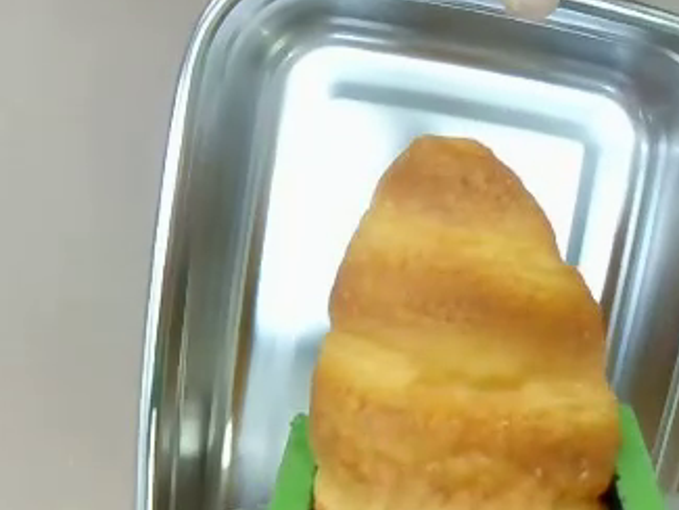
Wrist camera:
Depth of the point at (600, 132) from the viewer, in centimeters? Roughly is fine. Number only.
19
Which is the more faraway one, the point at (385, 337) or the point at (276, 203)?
point at (276, 203)
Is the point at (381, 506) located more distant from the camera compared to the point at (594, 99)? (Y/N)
N
